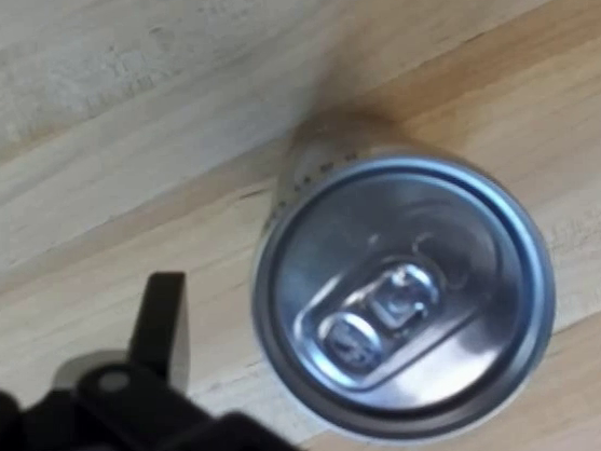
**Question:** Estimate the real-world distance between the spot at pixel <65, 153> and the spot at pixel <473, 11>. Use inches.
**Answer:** 5.7 in

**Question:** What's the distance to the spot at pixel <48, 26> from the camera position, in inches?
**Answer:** 10.3 in

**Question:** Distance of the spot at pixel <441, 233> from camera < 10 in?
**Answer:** yes

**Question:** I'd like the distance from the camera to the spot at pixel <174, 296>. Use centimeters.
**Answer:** 14.4 cm

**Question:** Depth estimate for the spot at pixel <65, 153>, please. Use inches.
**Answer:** 10.6 in

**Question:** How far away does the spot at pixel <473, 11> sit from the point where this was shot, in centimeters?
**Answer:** 26.2 cm

